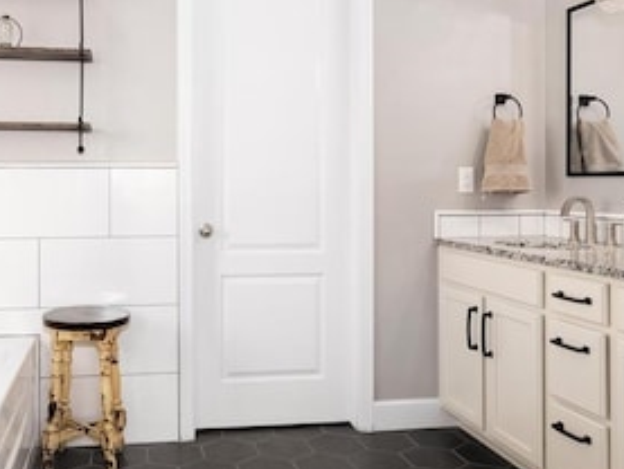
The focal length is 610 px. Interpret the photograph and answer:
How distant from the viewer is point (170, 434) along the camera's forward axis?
263 cm

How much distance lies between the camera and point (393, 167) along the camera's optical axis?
2.85 m

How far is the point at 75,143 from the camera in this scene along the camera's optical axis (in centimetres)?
243

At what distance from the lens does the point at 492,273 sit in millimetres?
2530

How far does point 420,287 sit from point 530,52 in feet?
3.97

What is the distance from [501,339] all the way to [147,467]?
1430 mm

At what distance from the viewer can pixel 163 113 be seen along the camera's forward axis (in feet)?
8.29

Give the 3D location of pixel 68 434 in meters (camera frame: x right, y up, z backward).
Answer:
(-0.96, -0.78, -2.33)

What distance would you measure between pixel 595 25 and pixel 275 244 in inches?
63.7

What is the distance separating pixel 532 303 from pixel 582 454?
18.8 inches

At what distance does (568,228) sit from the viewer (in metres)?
2.97

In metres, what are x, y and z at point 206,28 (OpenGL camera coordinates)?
(-0.48, 0.92, -2.63)

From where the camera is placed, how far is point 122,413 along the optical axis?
2365 millimetres

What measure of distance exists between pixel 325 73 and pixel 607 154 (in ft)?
3.93

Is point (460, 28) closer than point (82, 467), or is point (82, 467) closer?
point (82, 467)

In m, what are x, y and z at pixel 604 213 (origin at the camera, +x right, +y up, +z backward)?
(1.16, 0.10, -2.77)

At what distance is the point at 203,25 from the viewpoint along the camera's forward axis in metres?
2.63

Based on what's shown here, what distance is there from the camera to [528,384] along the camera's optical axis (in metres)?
2.35

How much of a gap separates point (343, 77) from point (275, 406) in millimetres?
1534

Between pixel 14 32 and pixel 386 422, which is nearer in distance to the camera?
pixel 14 32
